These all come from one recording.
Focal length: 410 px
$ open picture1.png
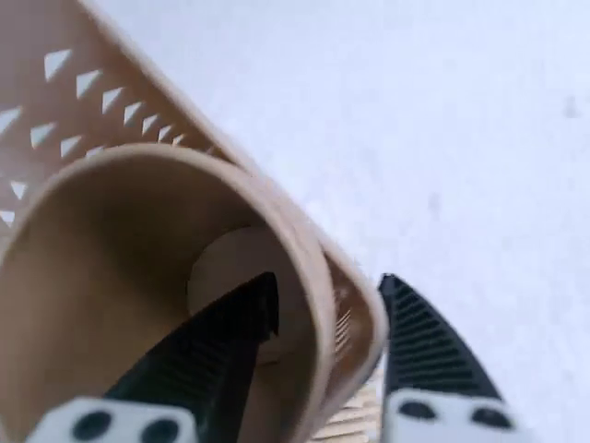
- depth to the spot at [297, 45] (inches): 10.6
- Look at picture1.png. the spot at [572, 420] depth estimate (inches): 8.7
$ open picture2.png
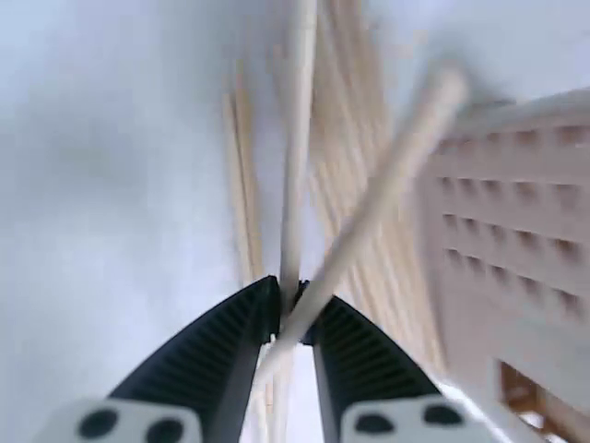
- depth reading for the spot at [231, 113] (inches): 7.1
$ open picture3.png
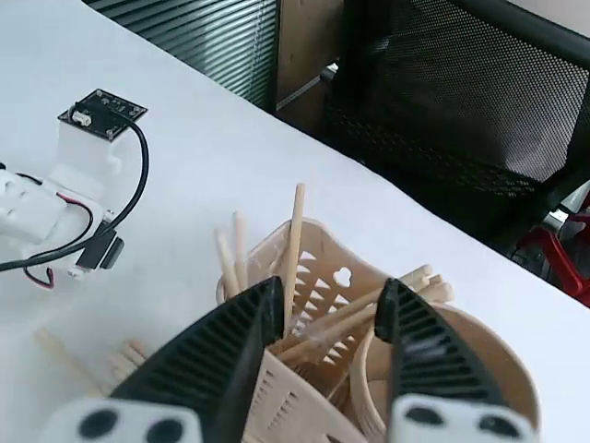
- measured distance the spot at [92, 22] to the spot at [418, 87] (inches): 19.0
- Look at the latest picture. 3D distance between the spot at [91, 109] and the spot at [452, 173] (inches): 23.8
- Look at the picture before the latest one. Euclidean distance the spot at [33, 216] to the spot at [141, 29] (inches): 3.5
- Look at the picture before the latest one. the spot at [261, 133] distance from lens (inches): 7.2
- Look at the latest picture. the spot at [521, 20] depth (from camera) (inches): 16.9
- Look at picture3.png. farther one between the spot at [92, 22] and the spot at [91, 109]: spot at [92, 22]
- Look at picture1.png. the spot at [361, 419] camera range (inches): 9.4
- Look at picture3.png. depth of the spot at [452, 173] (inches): 28.4
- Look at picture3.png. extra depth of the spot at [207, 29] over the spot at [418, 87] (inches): 14.9
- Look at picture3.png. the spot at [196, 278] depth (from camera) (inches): 14.6
